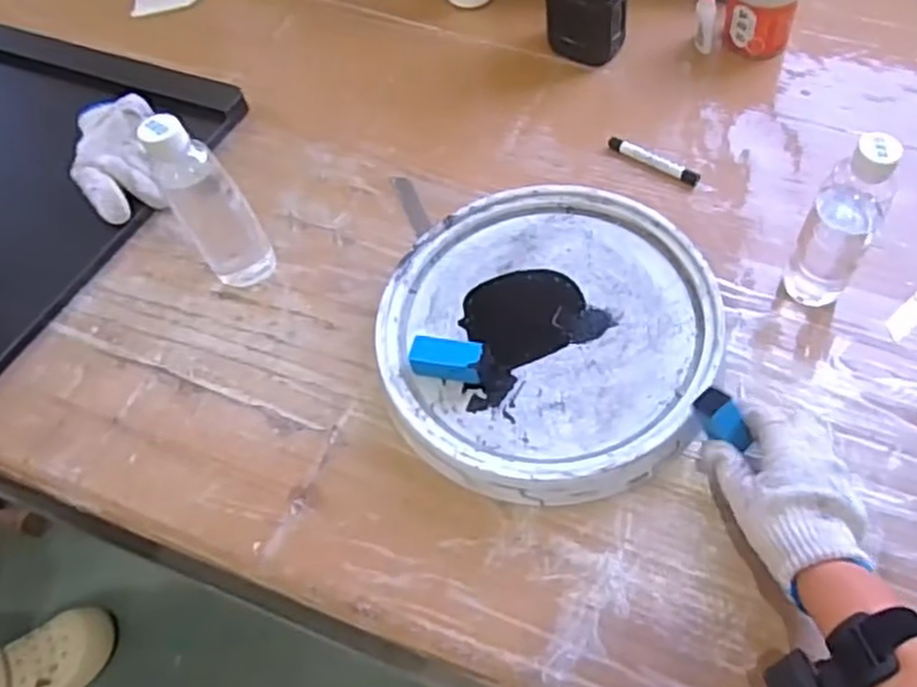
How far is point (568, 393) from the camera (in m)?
0.63
